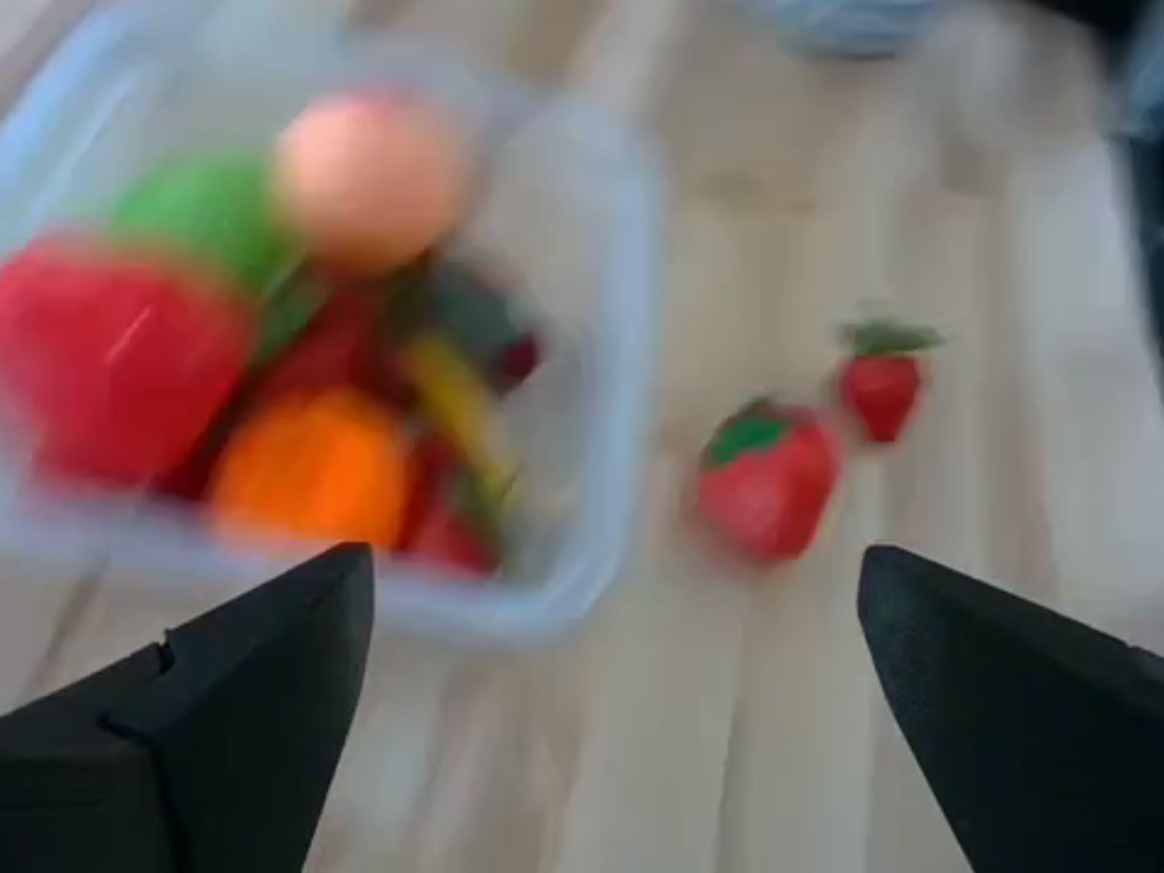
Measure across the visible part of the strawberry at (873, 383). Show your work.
Actual size: about 4.0 cm
Opposite edges: (857, 426), (895, 325)
Size in pixels = sqrt((895 - 857)^2 + (426 - 325)^2) = 108 px
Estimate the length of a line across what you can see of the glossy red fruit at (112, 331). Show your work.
Actual size: about 5.2 cm
Opposite edges: (33, 451), (156, 265)
Size in pixels = sqrt((156 - 33)^2 + (451 - 265)^2) = 223 px
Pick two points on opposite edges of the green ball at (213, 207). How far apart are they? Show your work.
Actual size: about 4.7 cm
Opposite edges: (143, 176), (300, 246)
Size in pixels = sqrt((300 - 143)^2 + (246 - 176)^2) = 172 px
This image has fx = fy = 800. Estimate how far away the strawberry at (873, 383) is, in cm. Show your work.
Distance = focal length * actual size / size in pixels = 800 * 4.0 / 108 = 29.6 cm
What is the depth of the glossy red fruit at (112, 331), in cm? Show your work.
Distance = focal length * actual size / size in pixels = 800 * 5.2 / 223 = 18.7 cm
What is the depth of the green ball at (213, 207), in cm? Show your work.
Distance = focal length * actual size / size in pixels = 800 * 4.7 / 172 = 21.9 cm
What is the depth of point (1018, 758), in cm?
7.6
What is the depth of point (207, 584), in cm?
22.3
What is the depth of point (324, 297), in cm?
23.5
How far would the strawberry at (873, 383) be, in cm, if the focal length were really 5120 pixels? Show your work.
Distance = focal length * actual size / size in pixels = 5120 * 4.0 / 108 = 189.6 cm
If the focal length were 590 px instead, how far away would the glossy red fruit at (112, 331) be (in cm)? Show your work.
Distance = focal length * actual size / size in pixels = 590 * 5.2 / 223 = 13.8 cm
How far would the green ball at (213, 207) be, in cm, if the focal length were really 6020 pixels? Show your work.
Distance = focal length * actual size / size in pixels = 6020 * 4.7 / 172 = 164.5 cm
